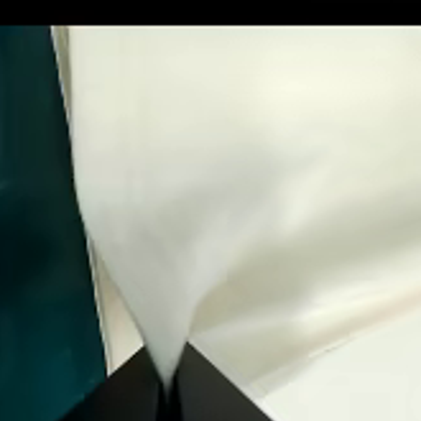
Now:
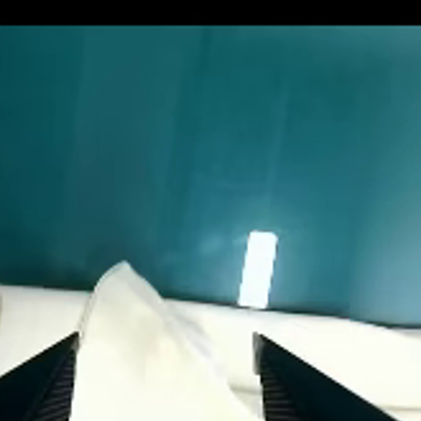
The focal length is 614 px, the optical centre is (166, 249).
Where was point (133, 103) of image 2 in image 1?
out of view
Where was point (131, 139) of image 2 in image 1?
out of view
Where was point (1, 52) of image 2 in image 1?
out of view
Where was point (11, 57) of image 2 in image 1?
out of view
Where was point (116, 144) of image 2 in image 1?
out of view
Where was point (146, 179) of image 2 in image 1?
out of view
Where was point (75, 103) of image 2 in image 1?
out of view
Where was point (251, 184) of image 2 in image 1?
out of view
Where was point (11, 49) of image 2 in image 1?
out of view
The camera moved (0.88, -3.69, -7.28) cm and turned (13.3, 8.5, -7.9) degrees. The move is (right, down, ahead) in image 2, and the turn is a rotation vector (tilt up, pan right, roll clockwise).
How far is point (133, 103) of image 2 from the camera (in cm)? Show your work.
In image 1: out of view, so can't triangulate
Depth by eye ≈ 29.5 cm
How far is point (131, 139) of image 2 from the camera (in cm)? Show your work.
In image 1: out of view, so can't triangulate
Depth by eye ≈ 29.6 cm
